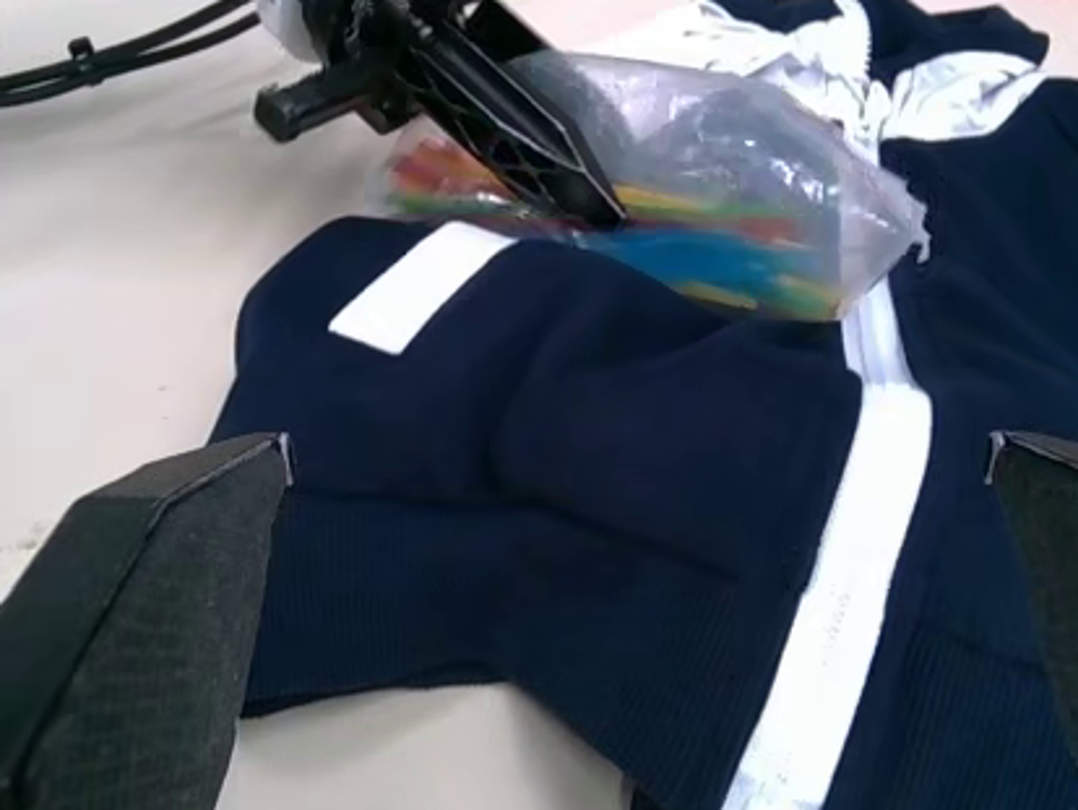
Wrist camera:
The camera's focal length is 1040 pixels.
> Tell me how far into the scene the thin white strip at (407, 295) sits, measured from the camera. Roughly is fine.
The camera is 25 cm from the thin white strip at (407, 295).
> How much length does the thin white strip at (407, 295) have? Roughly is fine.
It's 4 cm long.
